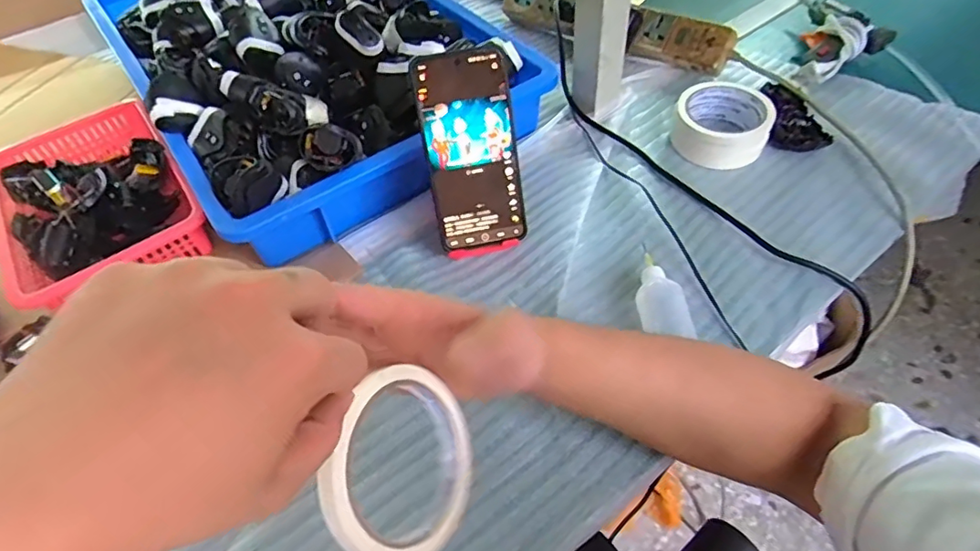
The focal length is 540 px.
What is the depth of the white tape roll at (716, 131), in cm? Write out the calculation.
Opposite edges: (672, 125), (773, 125)
Physical size parallel to the image plane ≈ 10.6 cm
Size in the image = 773 − 672 = 101 px
Distance = focal length × physical size ÷ size in the image = 540 × 10.6 ÷ 101 = 56.7 cm
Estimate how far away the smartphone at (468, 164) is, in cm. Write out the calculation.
Opposite edges: (455, 51), (492, 252)
Physical size parallel to the image plane ≈ 17.2 cm
Size in the image = √((492 − 455)² + (252 − 51)²) = 204 px
Distance = focal length × physical size ÷ size in the image = 540 × 17.2 ÷ 204 = 45.5 cm
